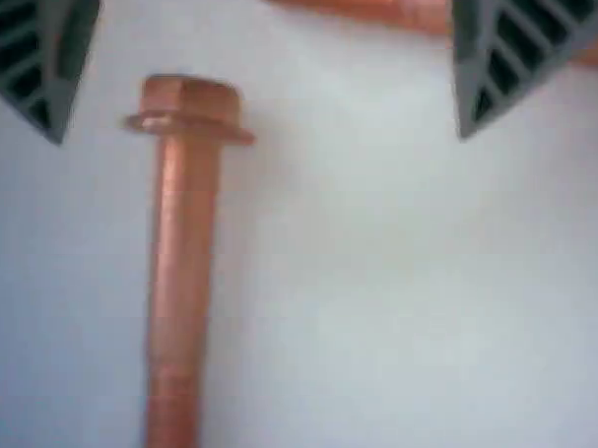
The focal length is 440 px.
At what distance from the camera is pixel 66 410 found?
179 mm

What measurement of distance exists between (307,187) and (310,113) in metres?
0.03

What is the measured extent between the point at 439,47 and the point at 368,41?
28mm

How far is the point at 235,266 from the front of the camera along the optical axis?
0.18m

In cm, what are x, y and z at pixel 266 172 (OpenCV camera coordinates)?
(-1.3, -2.0, 17.5)

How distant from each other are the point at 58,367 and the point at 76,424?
0.02 m

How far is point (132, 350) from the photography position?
0.587 feet

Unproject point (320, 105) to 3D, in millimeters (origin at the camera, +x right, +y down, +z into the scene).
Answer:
(9, -46, 174)

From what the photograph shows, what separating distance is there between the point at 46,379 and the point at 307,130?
0.14 meters

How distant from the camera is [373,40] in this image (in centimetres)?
17.3

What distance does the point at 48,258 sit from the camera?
0.18m

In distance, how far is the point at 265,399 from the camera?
7.10 inches

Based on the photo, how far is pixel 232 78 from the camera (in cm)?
17.3

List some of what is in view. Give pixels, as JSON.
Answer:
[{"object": "white mat", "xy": [402, 312]}, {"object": "bolt", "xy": [186, 283]}]

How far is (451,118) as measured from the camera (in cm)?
17.5
